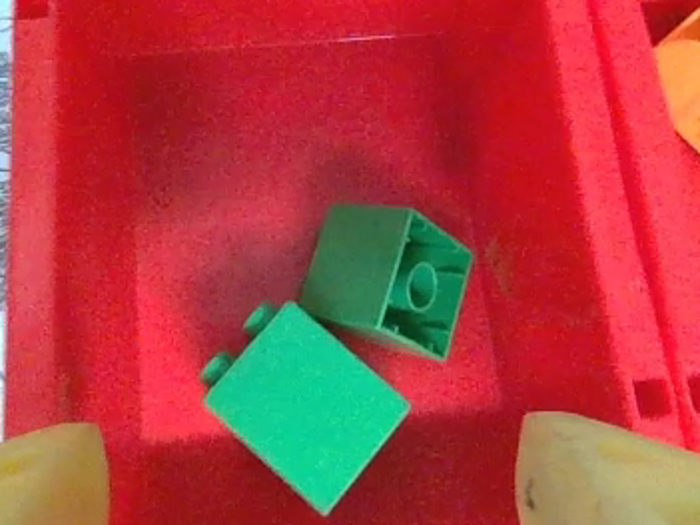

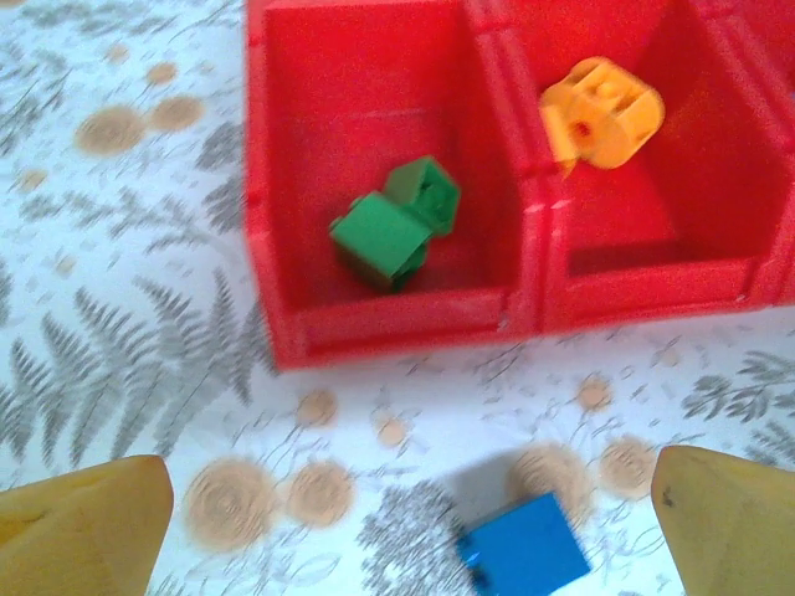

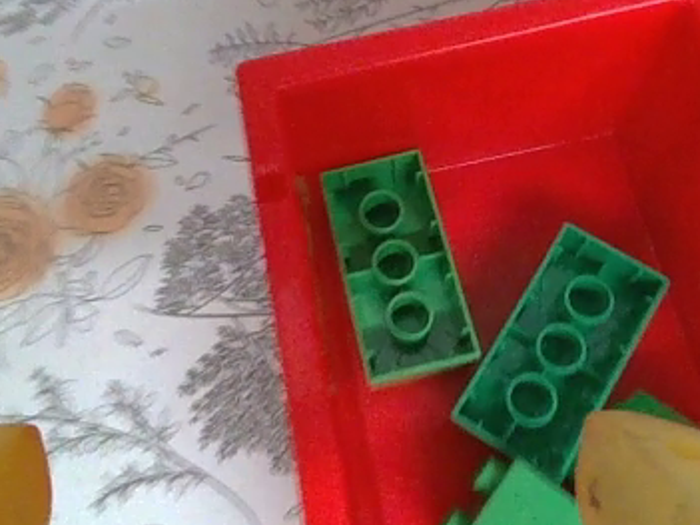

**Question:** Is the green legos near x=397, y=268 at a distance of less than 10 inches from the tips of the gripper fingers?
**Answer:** yes

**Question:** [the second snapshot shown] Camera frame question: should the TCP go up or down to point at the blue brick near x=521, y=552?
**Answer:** In the wrist camera frame, the gripper points at the blue brick near x=521, y=552 by going down.

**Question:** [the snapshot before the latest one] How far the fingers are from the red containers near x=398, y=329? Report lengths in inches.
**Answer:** Straight-line range from the fingertips to the red containers near x=398, y=329: 4.9 inches.

